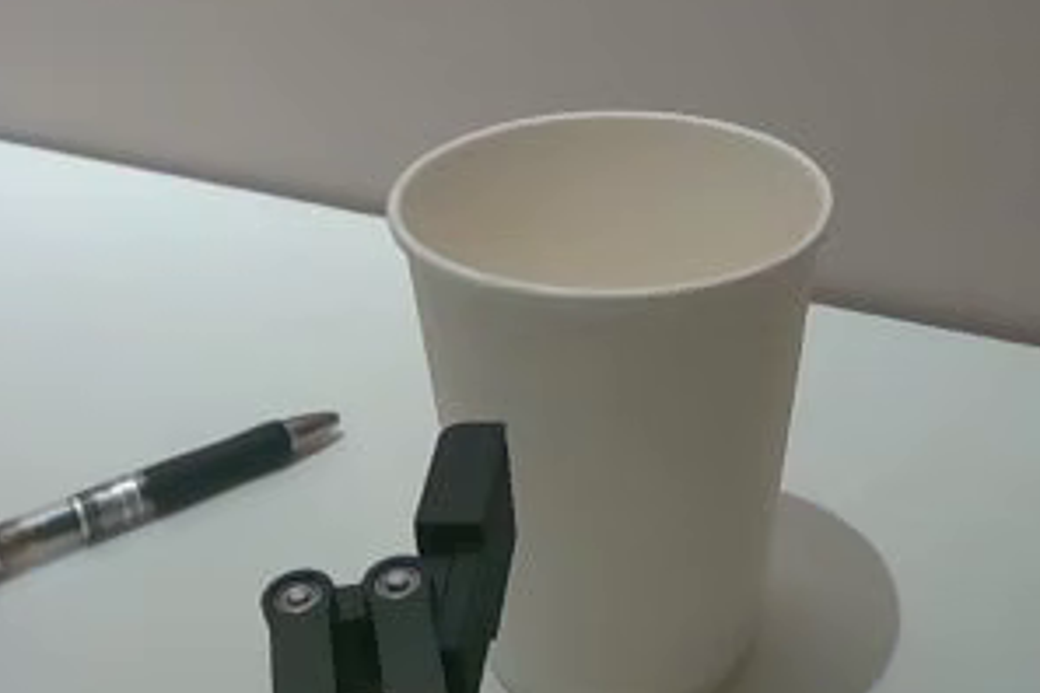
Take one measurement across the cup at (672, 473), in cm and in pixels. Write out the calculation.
Physical size: about 12.8 cm
Edges: (588, 112), (721, 681)
Size in the image = sqrt((721 - 588)^2 + (681 - 112)^2) = 584 px
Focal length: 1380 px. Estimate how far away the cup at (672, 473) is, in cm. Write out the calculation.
Depth = focal length * physical size / size in the image = 1380 * 12.8 / 584 = 30.2 cm
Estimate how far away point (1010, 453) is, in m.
0.391
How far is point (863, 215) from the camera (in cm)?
45.4
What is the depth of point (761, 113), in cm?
45.3
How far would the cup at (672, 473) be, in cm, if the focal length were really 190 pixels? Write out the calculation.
Depth = focal length * physical size / size in the image = 190 * 12.8 / 584 = 4.2 cm
